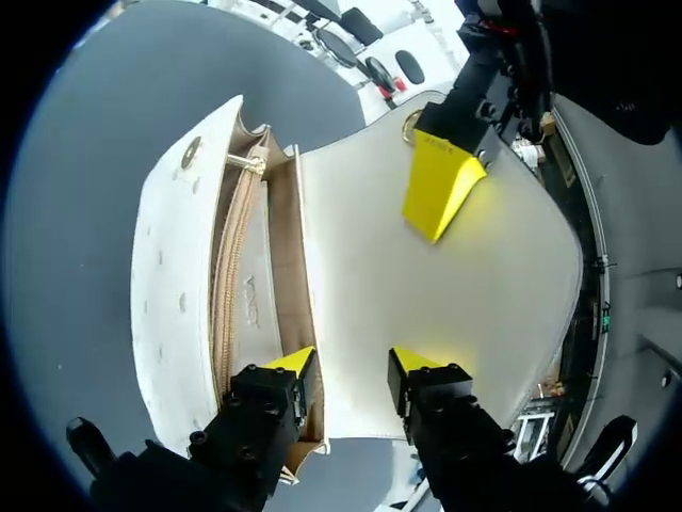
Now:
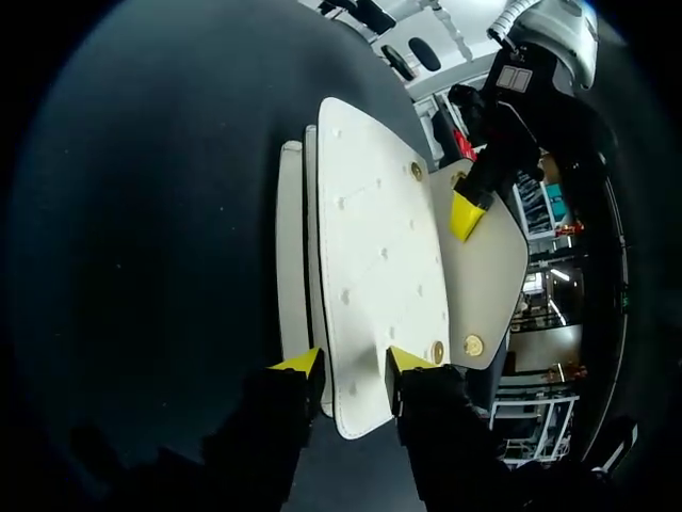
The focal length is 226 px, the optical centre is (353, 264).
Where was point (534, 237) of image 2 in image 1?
hidden
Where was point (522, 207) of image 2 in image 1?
hidden
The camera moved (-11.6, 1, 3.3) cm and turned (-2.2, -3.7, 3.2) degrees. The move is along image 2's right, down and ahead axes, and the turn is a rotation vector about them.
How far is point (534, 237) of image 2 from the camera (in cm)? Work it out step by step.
Match in image 1: hidden, so can't triangulate
Depth by eye ≈ 183.8 cm
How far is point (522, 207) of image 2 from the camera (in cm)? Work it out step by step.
Match in image 1: hidden, so can't triangulate
Depth by eye ≈ 194.6 cm
